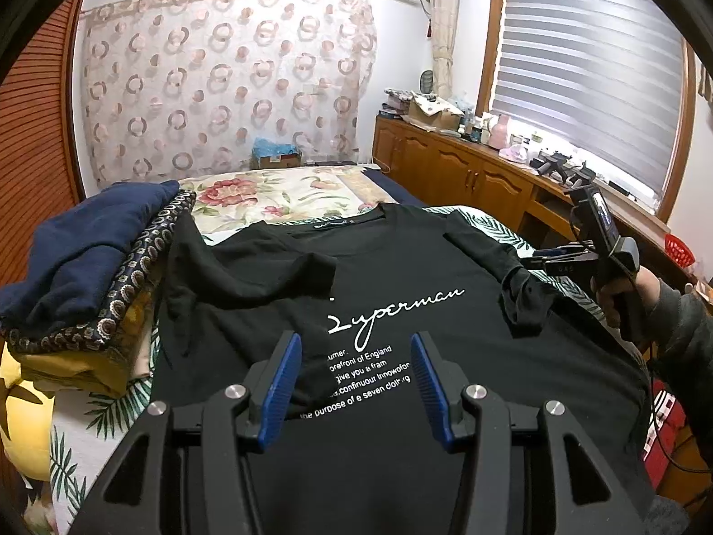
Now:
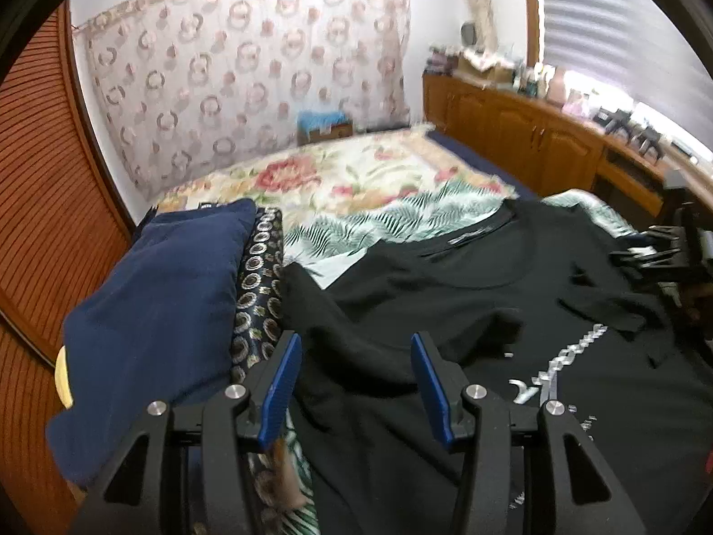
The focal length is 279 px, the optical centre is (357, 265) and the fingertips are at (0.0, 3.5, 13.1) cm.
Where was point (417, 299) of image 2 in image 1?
[273, 257]
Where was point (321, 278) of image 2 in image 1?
[211, 241]
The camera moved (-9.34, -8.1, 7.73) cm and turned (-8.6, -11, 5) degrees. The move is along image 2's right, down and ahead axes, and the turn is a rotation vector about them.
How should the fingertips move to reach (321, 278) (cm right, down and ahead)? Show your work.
Same point in image 1: (211, 241)
Lens distortion: large, but it mostly cancels out here
Without the rotation = (211, 241) rotated by (8.6, 11, -5) degrees = (268, 211)
Disparity in y = 211 - 278 = -67 px
Pixels from centre = 211 - 265 = -54 px
Depth = (focal length * move down - pixels from centre * move ahead) / disparity = (279 * (-8.1) - (-54) * 7.73) / (-67) = (-2259.9 - (-417.42)) / (-67) = -1842.48 / (-67) = 27.5 cm
Right of the camera = (x - centre x) * depth / focal length = (321 - 357) * 27.5 / 279 = -3.5 cm
Down from the camera = (y - centre y) * depth / focal length = (278 - 265) * 27.5 / 279 = 1.3 cm
From the fingertips = (right, down, depth) - fingertips = (-3.5, 1.3, 27.5) - (0.0, 3.5, 13.1) = (-3.5, -2.2, 14.4) cm
Between the fingers? no
